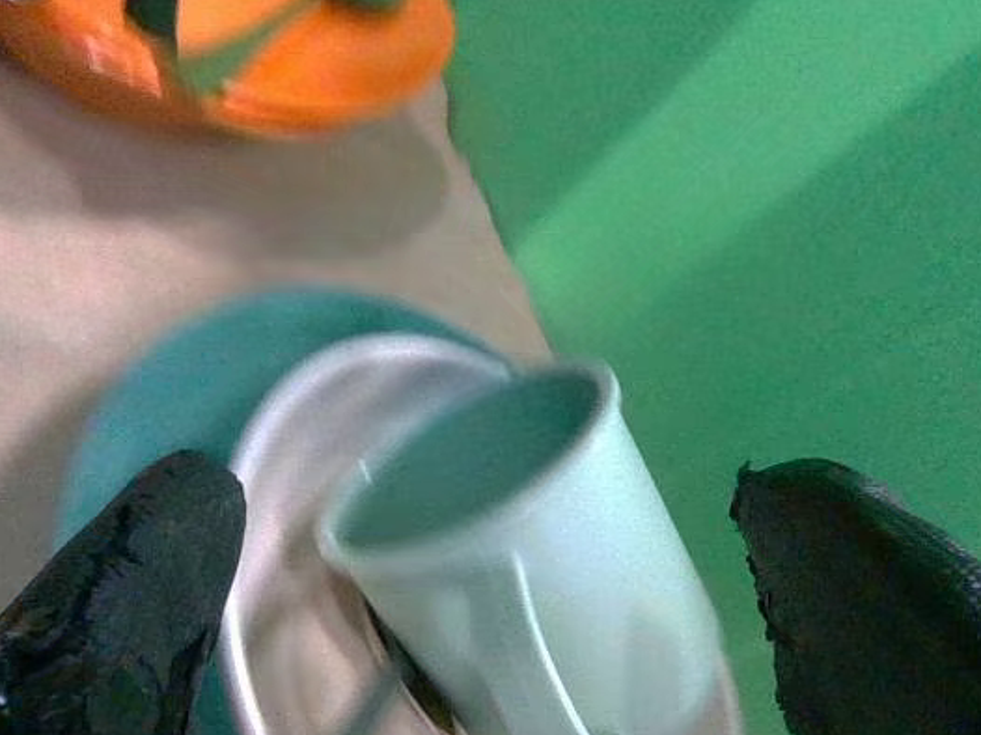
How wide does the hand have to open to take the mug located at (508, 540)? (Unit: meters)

0.065 m wide.

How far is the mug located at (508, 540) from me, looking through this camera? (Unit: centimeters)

Close to 14.2 cm.

